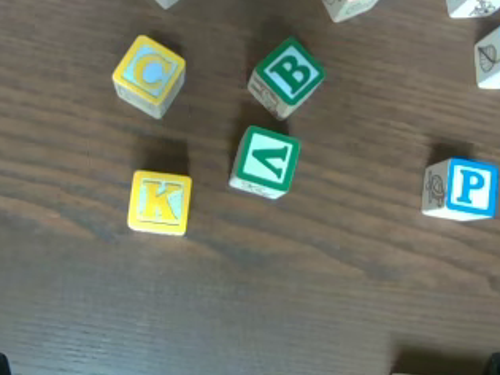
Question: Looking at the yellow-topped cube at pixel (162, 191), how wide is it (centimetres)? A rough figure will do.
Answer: roughly 3 centimetres

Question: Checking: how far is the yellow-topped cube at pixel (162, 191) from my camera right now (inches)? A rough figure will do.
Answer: roughly 11 inches

